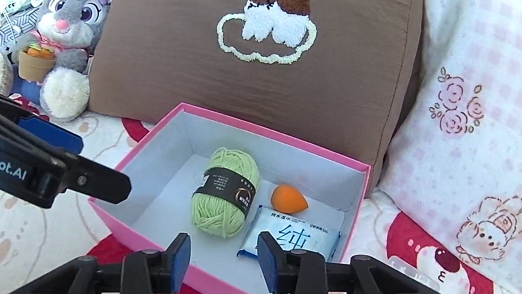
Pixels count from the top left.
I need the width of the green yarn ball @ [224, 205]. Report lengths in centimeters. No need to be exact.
around 7 cm
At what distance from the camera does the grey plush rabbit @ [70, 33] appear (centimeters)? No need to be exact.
around 55 cm
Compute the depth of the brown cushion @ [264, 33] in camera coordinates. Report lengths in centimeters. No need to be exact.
around 36 cm
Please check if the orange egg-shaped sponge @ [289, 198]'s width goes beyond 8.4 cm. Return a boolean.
false
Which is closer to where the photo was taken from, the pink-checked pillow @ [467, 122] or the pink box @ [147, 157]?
the pink-checked pillow
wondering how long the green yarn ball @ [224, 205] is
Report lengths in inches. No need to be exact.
around 5 in
